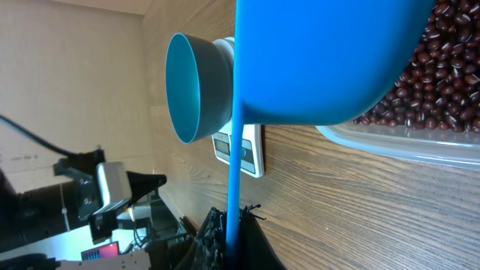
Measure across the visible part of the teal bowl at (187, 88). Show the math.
Actual size ≈ 13.7 cm
Edge pixels: (198, 38), (198, 139)
Apparent size = 139 − 38 = 101 px
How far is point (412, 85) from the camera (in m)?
0.151
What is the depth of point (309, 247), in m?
0.316
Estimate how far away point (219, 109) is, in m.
0.333
